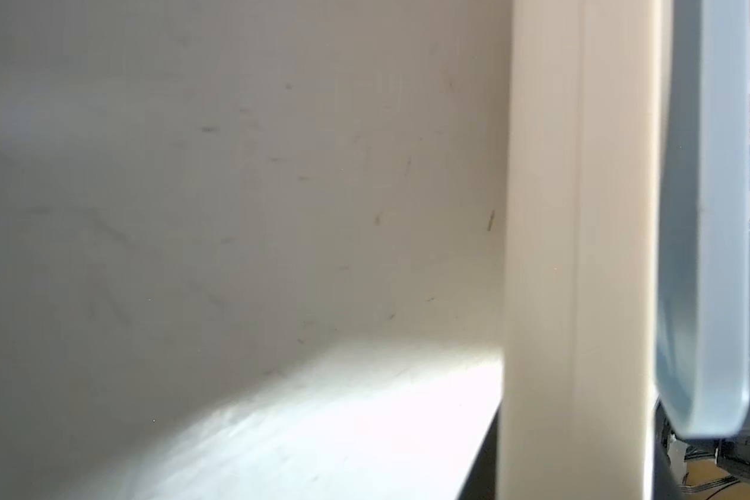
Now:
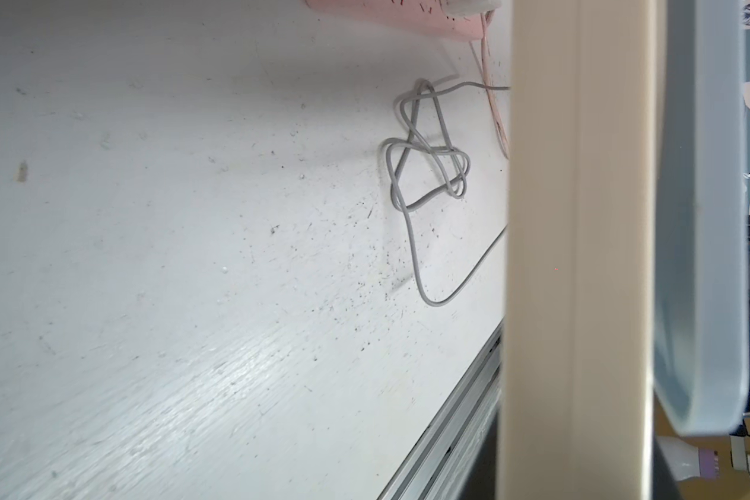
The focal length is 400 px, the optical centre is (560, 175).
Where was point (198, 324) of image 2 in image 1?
hidden
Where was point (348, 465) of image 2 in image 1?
out of view
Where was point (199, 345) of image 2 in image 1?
hidden
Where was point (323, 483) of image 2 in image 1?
out of view
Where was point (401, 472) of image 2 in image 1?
out of view
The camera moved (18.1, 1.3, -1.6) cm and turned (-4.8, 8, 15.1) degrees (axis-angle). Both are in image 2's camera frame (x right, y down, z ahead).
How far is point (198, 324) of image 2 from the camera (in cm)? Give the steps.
Match in image 1: hidden, so can't triangulate
Depth by eye ≈ 22.0 cm
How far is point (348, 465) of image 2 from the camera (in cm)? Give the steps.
Match in image 1: out of view, so can't triangulate
Depth by eye ≈ 30.3 cm
